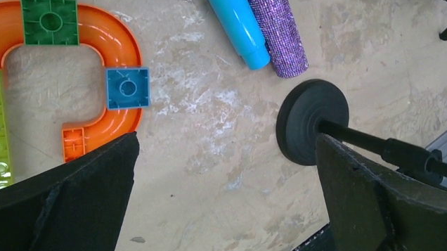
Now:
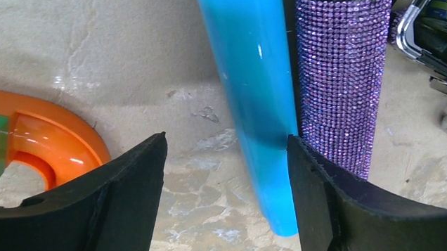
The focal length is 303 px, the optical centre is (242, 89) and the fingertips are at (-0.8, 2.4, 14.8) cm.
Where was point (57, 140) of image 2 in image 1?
[104, 24]
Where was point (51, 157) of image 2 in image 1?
[103, 39]
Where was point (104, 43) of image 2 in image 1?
out of view
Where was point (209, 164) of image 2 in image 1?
[197, 36]
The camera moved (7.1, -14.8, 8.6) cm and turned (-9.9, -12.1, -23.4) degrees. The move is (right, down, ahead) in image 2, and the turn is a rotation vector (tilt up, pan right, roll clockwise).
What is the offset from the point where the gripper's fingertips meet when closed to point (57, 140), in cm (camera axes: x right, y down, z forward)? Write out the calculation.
Match in image 1: (104, 24)
Lens distortion: small
Corrected for the turn = (104, 24) rotated by (9.9, 12.1, 23.4) degrees = (214, -64)
Parallax in y = -64 - 140 = -204 px
Pixels from centre = -64 - 89 = -153 px
Depth = (focal length × move down - pixels from centre × move ahead) / parallax = (303 × (-14.8) - (-153) × 8.6) / (-204) = (-4484.4 - (-1315.8)) / (-204) = -3168.6 / (-204) = 15.5 cm
Right of the camera = (x - centre x) × depth / focal length = (57 - 242) × 15.5 / 303 = -9.5 cm
Down from the camera = (y - centre y) × depth / focal length = (140 - 89) × 15.5 / 303 = 2.6 cm
From the fingertips = (right, down, depth) - fingertips = (-9.5, 2.6, 15.5) - (-0.8, 2.4, 14.8) = (-8.7, 0.2, 0.7) cm
Between the fingers? no
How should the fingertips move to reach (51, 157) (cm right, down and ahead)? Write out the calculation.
Match in image 1: (103, 39)
Lens distortion: small
Corrected for the turn = (103, 39) rotated by (9.9, 12.1, 23.4) degrees = (208, -50)
Parallax in y = -50 - 157 = -207 px
Pixels from centre = -50 - 89 = -139 px
Depth = (focal length × move down - pixels from centre × move ahead) / parallax = (303 × (-14.8) - (-139) × 8.6) / (-207) = (-4484.4 - (-1195.4)) / (-207) = -3289 / (-207) = 15.9 cm
Right of the camera ≈ -10.2 cm
Down from the camera ≈ 3.6 cm
From the fingertips = (right, down, depth) - fingertips = (-10.2, 3.6, 15.9) - (-0.8, 2.4, 14.8) = (-9.4, 1.2, 1.1) cm
Between the fingers? no
